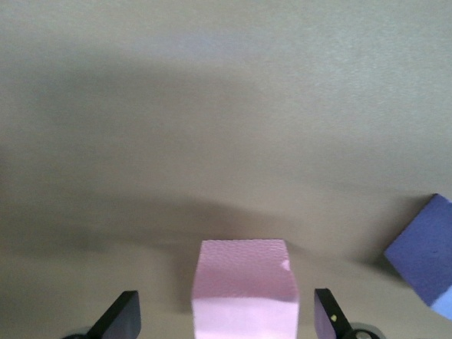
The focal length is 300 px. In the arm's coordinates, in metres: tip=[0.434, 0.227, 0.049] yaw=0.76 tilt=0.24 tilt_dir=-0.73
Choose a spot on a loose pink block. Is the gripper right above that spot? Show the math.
Loose pink block: at (244, 307)
Going straight down, the gripper lands at: (228, 284)
Offset right in the image ~ 0.009 m
Offset up in the image ~ -0.008 m
Image right, in the arm's axes = (cos(yaw), sin(yaw)) = (cos(0.76), sin(0.76)) = (0.725, 0.689)
Image up, in the arm's axes = (-sin(yaw), cos(yaw)) = (-0.689, 0.725)
Move = offset right * image right + offset up * image up = 0.009 * (0.725, 0.689) + (-0.008) * (-0.689, 0.725) = (0.012, 0.000) m
New position = tip + move = (0.434, 0.227) + (0.012, 0.000) = (0.446, 0.227) m
Length of the move = sqrt(0.012**2 + 0.000**2) = 0.012 m
Lined up (within 0.02 m)? 0.012 < 0.02, so yes
